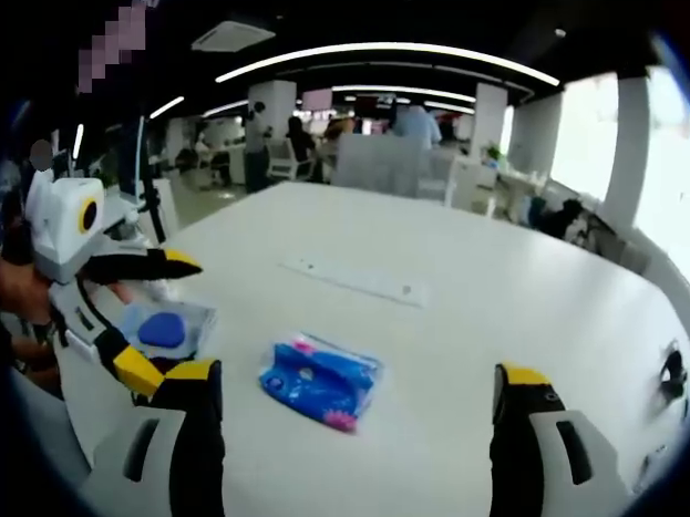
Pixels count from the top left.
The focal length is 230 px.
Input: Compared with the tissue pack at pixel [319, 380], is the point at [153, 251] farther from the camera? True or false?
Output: False.
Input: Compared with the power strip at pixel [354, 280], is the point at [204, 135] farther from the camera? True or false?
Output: True.
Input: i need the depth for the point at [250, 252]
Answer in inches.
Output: Depth: 20.9 inches.
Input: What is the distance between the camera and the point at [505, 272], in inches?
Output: About 18.8 inches from the camera.
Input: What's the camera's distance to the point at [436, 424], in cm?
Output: Estimated at 21.2 centimeters.
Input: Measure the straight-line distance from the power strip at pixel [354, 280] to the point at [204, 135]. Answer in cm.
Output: They're about 486.4 centimeters apart.
